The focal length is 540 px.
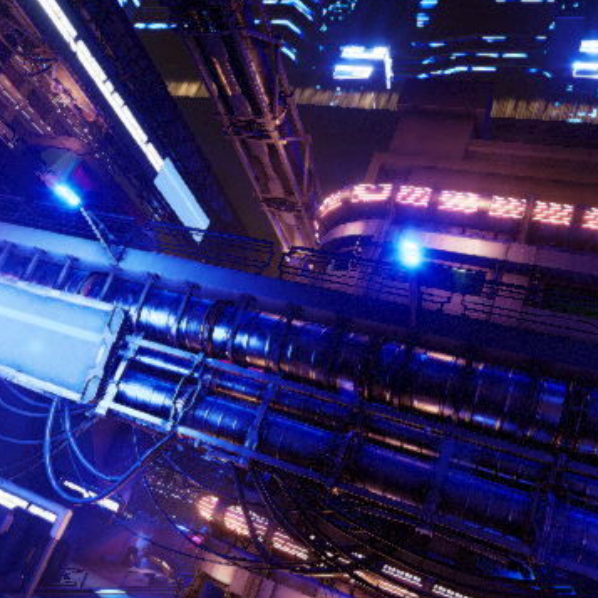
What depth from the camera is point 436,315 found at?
14.0m

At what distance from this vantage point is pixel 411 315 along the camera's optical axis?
1363 cm

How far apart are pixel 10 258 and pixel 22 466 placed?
22.2 meters

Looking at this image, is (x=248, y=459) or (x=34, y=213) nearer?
(x=248, y=459)

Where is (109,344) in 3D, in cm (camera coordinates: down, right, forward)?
(142, -565, 1581)

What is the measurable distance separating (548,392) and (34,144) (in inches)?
2333

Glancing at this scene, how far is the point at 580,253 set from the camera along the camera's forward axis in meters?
19.5

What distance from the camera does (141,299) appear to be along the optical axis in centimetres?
1693

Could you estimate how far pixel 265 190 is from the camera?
27704 millimetres

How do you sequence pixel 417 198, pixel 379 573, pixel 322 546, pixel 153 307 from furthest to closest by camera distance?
pixel 417 198 → pixel 153 307 → pixel 322 546 → pixel 379 573

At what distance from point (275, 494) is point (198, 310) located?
6756 millimetres

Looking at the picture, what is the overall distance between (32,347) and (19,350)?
0.54 meters

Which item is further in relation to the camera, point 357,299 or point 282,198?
point 282,198

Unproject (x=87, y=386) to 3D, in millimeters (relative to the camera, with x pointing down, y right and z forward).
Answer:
(2660, -6308, 15684)

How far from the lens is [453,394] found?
13297mm

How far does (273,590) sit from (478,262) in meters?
13.6

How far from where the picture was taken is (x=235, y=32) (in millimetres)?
19097

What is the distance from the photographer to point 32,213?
3349 cm

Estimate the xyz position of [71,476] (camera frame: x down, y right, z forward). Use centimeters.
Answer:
(1274, -1622, 3670)

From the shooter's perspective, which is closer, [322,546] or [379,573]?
[379,573]

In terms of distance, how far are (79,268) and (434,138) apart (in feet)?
54.8

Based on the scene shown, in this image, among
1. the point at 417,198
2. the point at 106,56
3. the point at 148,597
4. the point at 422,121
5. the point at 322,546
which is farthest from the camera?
the point at 106,56

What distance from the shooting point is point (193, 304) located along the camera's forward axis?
1660 cm
